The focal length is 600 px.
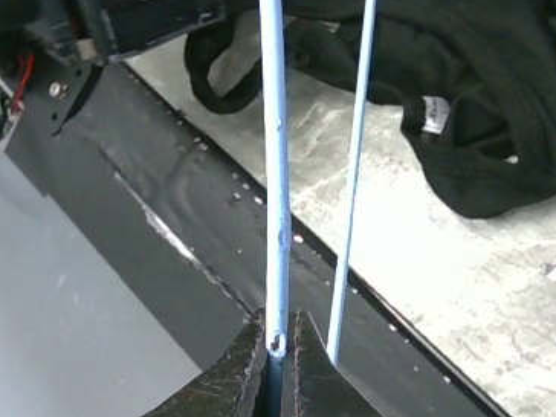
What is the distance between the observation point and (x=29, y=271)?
0.49m

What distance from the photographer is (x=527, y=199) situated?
288mm

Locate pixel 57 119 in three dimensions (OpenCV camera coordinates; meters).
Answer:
(-0.173, -0.069, 0.481)

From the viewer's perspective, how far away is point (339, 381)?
94 millimetres

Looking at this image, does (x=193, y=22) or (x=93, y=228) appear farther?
(x=93, y=228)

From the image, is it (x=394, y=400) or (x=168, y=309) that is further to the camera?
(x=168, y=309)

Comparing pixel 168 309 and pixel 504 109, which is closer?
pixel 504 109

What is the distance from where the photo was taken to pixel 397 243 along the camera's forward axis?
341mm

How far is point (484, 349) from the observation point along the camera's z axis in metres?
0.31

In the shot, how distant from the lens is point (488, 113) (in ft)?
0.98

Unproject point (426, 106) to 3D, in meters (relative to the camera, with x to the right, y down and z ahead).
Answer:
(0.080, -0.054, 0.320)

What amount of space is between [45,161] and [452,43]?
1.090 feet

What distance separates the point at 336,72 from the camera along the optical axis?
1.160 feet

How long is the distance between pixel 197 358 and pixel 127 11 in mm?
223

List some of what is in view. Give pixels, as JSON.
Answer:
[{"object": "hanger", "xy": [271, 190]}]

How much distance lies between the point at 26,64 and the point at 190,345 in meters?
0.26

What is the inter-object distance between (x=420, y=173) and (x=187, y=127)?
17.0 cm

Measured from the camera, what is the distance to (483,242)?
0.32 meters
